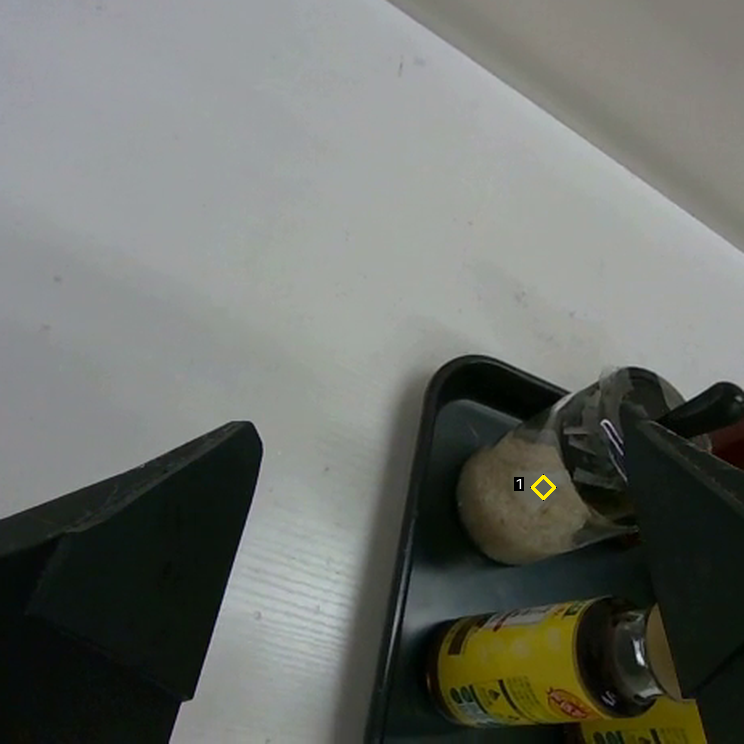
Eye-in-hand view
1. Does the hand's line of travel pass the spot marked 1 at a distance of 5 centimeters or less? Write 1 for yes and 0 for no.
0
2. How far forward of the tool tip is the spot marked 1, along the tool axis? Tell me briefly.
4.5 centimeters ahead.
